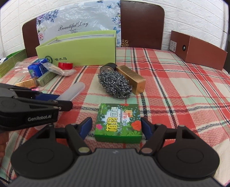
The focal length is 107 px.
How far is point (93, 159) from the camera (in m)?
0.05
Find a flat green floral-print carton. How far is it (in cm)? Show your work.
Location: (118, 122)
Opposite edges: (95, 123), (140, 123)
Apparent size = 140 - 95 = 45 px
Real size ≈ 5.4 cm
Distance from the camera = focal length × real size / apparent size = 107 × 5.4 / 45 = 12.8 cm
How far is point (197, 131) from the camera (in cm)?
13.2
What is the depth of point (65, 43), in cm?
26.5
